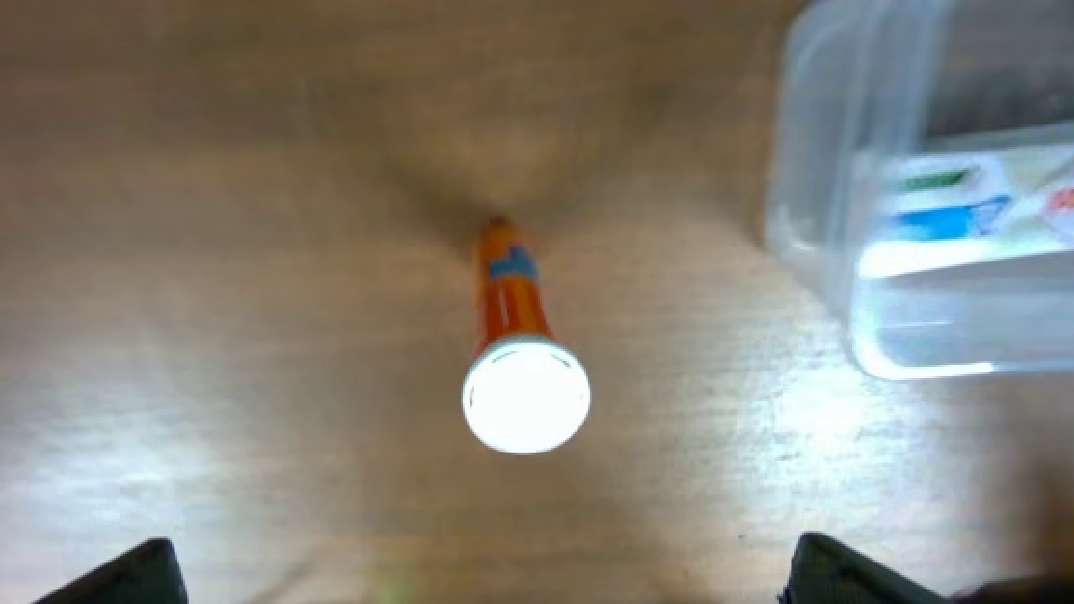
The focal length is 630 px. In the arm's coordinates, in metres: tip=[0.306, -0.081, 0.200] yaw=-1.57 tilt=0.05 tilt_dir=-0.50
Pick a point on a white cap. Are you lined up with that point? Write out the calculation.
White cap: pixel (525, 383)
Going straight down, the gripper lands at: (482, 356)
Gap right in the picture: about 0.012 m
Gap up in the picture: about -0.008 m
Picture right, in the arm's axes = (cos(yaw), sin(yaw)) = (cos(-1.57), sin(-1.57)) = (0.001, -1.000)
Picture up, in the arm's axes = (-sin(yaw), cos(yaw)) = (1.000, 0.001)
Move = gap right * picture right + gap up * picture up = 0.012 * (0.001, -1.000) + (-0.008) * (1.000, 0.001) = (-0.008, -0.012) m
Target = tip + move = (0.306, -0.081) + (-0.008, -0.012) = (0.298, -0.093) m
Distance to move = sqrt((-0.008)^2 + (-0.012)^2) = 0.014 m
Lined up (within 0.02 m)? 0.014 < 0.02, so yes
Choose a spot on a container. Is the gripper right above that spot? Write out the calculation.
Container: pixel (938, 195)
Going straight down, the gripper lands at: (482, 356)
Gap right in the picture: about 0.187 m
Gap up in the picture: about 0.027 m
Picture right, in the arm's axes = (cos(yaw), sin(yaw)) = (cos(-1.57), sin(-1.57)) = (0.001, -1.000)
Picture up, in the arm's axes = (-sin(yaw), cos(yaw)) = (1.000, 0.001)
Move = gap right * picture right + gap up * picture up = 0.187 * (0.001, -1.000) + 0.027 * (1.000, 0.001) = (0.027, -0.187) m
Target = tip + move = (0.306, -0.081) + (0.027, -0.187) = (0.333, -0.268) m
Distance to move = sqrt(0.027^2 + (-0.187)^2) = 0.189 m
Lined up (within 0.02 m)? 0.189 >= 0.02, so no
